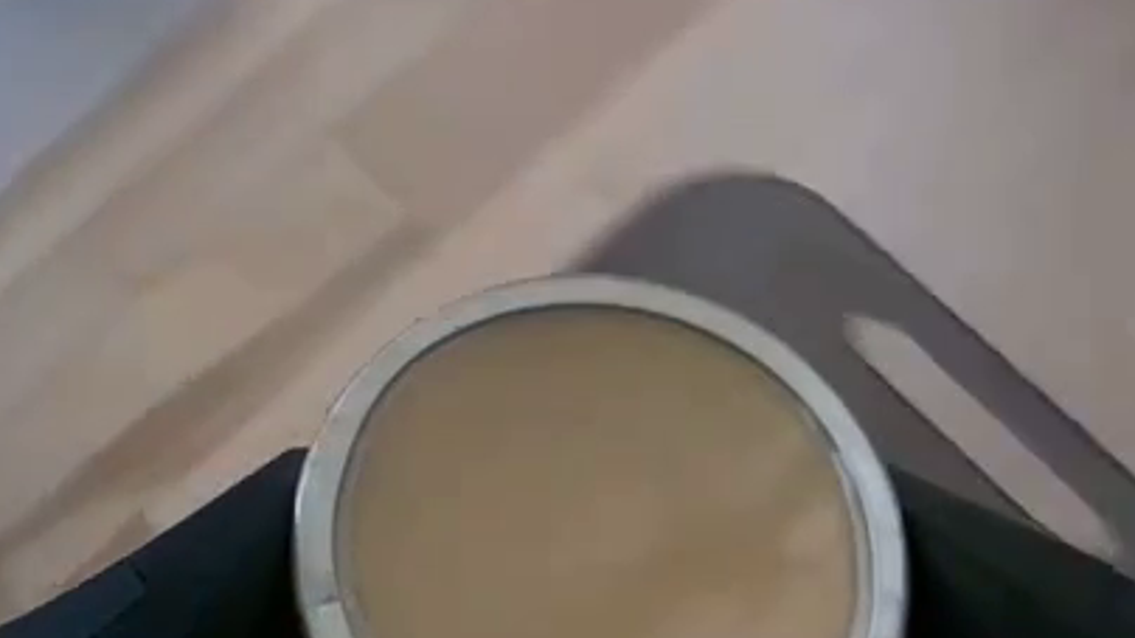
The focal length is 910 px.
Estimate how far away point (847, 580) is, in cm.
8.2
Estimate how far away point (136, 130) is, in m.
0.269
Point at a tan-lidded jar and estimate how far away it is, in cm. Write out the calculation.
Pixel: (602, 538)
Endpoints: (296, 555), (903, 555)
Size in pixels = 903 − 296 = 607 px
Physical size ≈ 5.6 cm
Depth = focal length × physical size ÷ size in pixels = 910 × 5.6 ÷ 607 = 8.4 cm
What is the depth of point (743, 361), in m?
0.094
